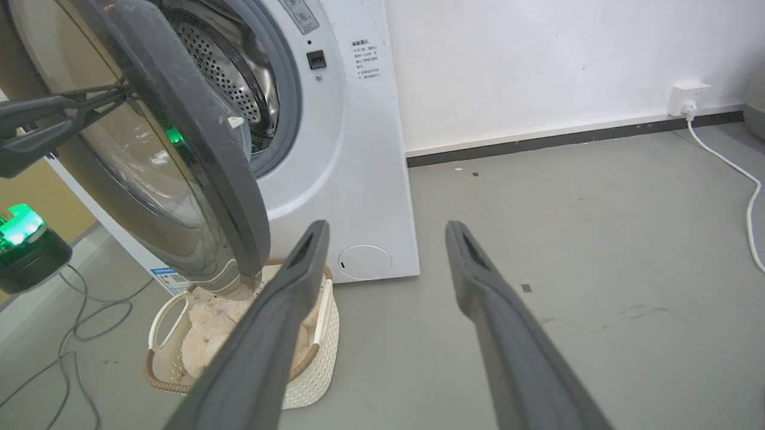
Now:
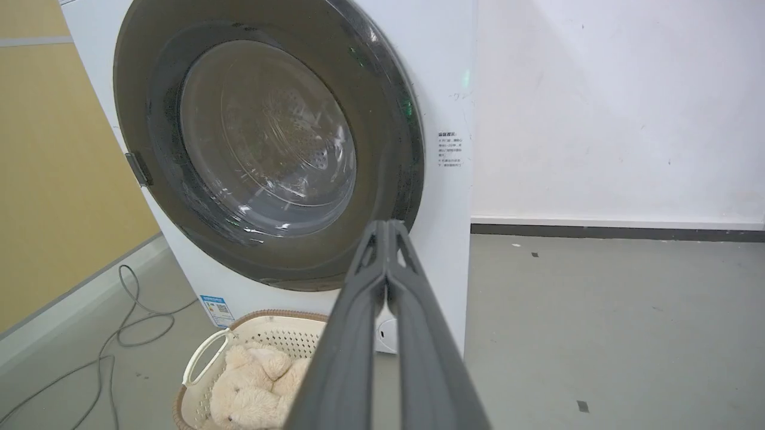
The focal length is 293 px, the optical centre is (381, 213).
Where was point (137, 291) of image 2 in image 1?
[84, 287]
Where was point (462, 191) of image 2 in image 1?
[386, 102]
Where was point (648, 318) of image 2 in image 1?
[575, 209]
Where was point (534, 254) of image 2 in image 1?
[475, 174]
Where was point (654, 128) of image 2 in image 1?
[567, 35]
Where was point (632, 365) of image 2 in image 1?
[563, 249]
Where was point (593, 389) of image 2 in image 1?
[533, 273]
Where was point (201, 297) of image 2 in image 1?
[152, 272]
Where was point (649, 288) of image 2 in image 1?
[575, 185]
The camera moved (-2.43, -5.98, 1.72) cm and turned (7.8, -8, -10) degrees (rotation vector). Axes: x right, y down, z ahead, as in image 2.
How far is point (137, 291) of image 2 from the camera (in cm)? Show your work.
In image 1: (84, 287)
Lens distortion: too large to triangulate
Depth: about 94.8 cm
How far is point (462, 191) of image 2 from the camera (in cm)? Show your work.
In image 1: (386, 102)
Lens distortion: small
Without the rotation = (386, 102) rotated by (-7.8, 8, 10) degrees = (442, 150)
Shift in y = 150 - 191 = -41 px
Pixels from centre = 150 - 213 = -63 px
Depth = (focal length * move down - pixels from centre * move ahead) / shift = (293 * (-5.98) - (-63) * 1.72) / (-41) = (-1752.14 - (-108.36)) / (-41) = -1643.78 / (-41) = 40.1 cm
